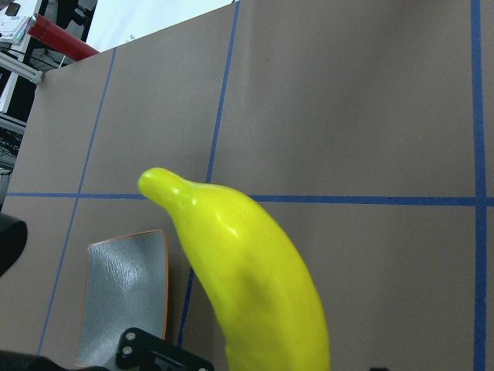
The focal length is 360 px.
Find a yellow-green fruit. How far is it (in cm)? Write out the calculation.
Location: (251, 270)
Opposite edges: (204, 287), (292, 243)
Size in pixels = sqrt((292 - 204)^2 + (287 - 243)^2) = 98 px
Real size ≈ 3.8 cm
Depth = focal length * real size / size in pixels = 360 * 3.8 / 98 = 14.0 cm
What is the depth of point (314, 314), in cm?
12.7
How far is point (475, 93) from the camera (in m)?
0.422
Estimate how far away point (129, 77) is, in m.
0.858
